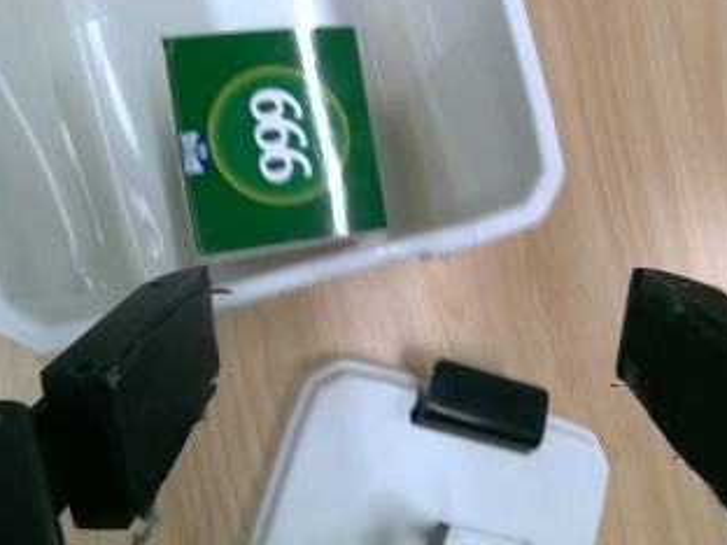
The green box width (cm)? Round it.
About 7 cm.
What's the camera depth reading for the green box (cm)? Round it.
About 20 cm.
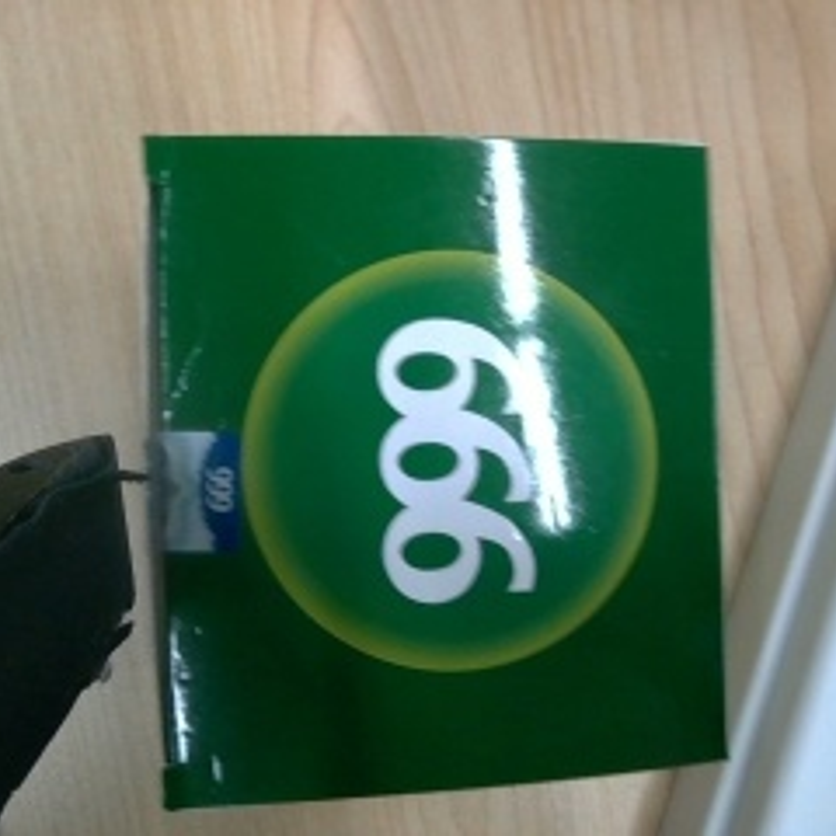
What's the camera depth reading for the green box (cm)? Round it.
About 10 cm.
